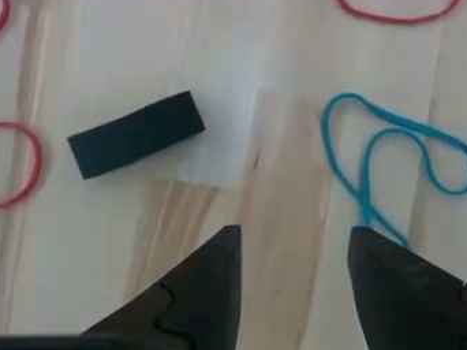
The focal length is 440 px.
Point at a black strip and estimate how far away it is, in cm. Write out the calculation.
Position in the image: (115, 144)
Endpoints: (77, 159), (198, 110)
Apparent size = sqrt((198 - 77)^2 + (159 - 110)^2) = 131 px
True size: about 5.4 cm
Distance = focal length * true size / apparent size = 440 * 5.4 / 131 = 18.1 cm
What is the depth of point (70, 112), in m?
0.19
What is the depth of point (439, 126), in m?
0.22
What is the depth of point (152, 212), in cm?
20.1
